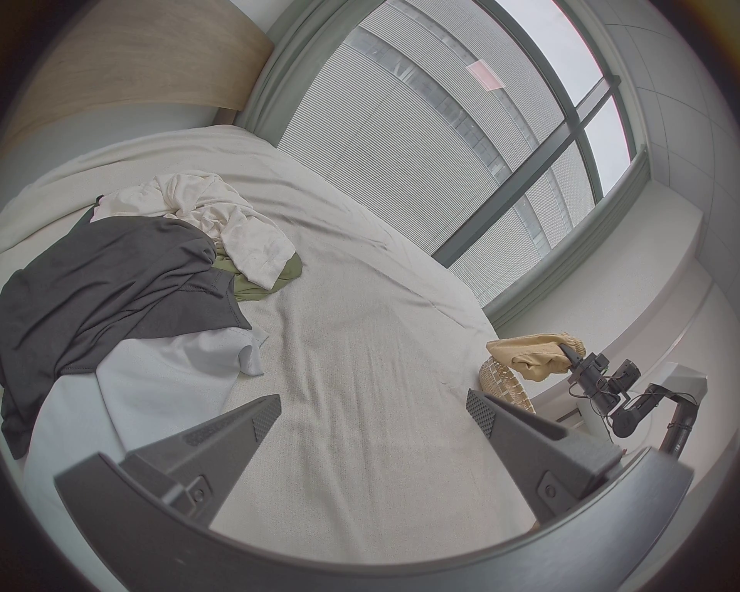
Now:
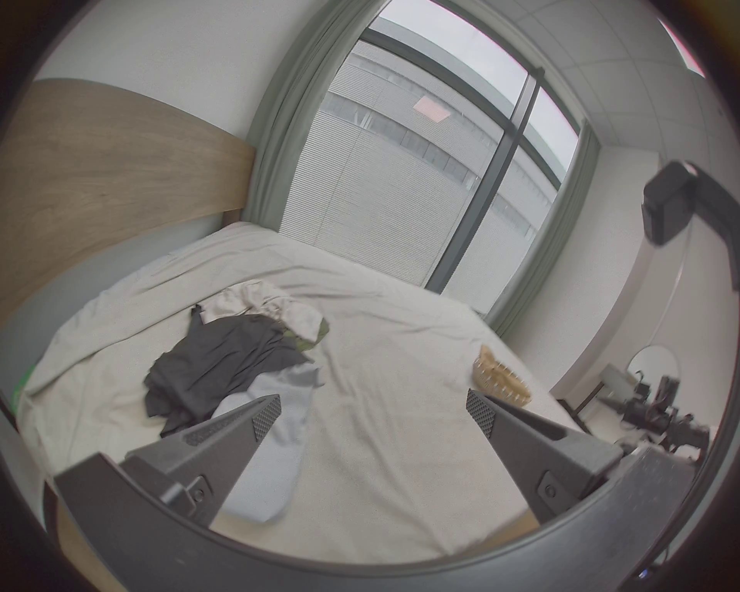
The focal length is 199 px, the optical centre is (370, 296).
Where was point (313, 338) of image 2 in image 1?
[269, 282]
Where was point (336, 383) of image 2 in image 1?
[287, 374]
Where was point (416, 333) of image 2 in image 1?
[422, 309]
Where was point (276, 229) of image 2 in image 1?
[274, 144]
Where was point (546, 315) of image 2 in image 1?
[547, 325]
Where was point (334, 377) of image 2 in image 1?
[286, 362]
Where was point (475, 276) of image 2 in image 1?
[489, 260]
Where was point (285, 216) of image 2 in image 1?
[286, 136]
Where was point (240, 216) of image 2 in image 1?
[235, 120]
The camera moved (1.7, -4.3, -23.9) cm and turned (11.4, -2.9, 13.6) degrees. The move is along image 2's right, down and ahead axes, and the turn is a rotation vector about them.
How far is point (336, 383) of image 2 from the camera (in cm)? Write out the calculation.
Same point in image 1: (287, 374)
Lens distortion: small
Corrected for the turn = (287, 374) rotated by (-11.4, 2.9, -13.6) degrees = (317, 441)
Disparity in y = 441 - 383 = 58 px
Pixels from centre = 441 - 296 = 145 px
Depth = (focal length * move down - pixels from centre * move ahead) / disparity = (199 * (-4.3) - 145 * (-23.9)) / 58 = (-855.7 - (-3465.5)) / 58 = 2609.8 / 58 = 45.0 cm
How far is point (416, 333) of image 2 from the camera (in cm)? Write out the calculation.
Same point in image 1: (422, 309)
Lens distortion: small
Corrected for the turn = (422, 309) rotated by (-11.4, 2.9, -13.6) degrees = (441, 335)
Disparity in x = 441 - 416 = 25 px
Pixels from centre = 441 - 370 = 71 px
Depth = (focal length * move right - pixels from centre * move ahead) / disparity = (199 * 1.7 - 71 * (-23.9)) / 25 = (338.3 - (-1696.9)) / 25 = 2035.2 / 25 = 81.4 cm
